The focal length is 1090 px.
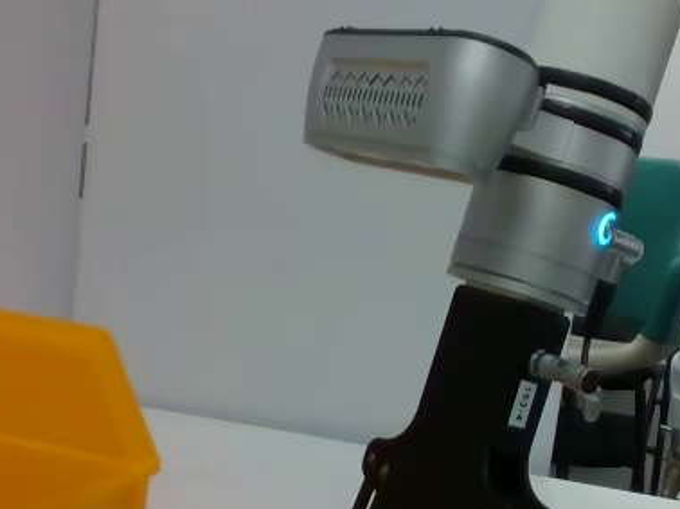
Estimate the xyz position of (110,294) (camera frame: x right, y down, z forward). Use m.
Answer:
(-0.183, 0.032, 0.889)

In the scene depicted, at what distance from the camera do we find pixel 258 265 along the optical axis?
86.0 centimetres

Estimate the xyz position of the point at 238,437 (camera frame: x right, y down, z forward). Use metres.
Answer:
(-0.075, 0.136, 0.812)

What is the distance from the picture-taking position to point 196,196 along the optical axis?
2.845ft

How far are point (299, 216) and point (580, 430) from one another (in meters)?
1.477

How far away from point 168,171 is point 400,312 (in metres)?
0.212

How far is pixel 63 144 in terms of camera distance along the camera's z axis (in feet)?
2.814

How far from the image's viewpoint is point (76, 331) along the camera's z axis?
52.5 cm

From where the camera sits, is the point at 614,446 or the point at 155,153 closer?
the point at 155,153

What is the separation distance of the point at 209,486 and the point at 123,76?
0.348 meters

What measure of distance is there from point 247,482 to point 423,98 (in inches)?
15.91

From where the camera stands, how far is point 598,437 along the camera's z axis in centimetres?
219.1

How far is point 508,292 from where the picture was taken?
1.272 ft

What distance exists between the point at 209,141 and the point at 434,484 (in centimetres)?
51.7

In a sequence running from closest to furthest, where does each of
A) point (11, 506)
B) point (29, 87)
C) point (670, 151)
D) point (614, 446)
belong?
point (11, 506) → point (29, 87) → point (614, 446) → point (670, 151)

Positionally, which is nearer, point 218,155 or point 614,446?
point 218,155

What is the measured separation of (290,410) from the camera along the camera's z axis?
86.2 centimetres

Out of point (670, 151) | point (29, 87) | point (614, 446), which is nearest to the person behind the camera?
point (29, 87)

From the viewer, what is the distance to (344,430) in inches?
33.59

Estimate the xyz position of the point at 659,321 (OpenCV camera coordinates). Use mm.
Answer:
(454, 94, 1537)

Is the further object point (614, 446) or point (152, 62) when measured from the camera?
point (614, 446)

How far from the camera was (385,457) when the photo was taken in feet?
1.342

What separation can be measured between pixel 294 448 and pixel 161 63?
1.029 ft
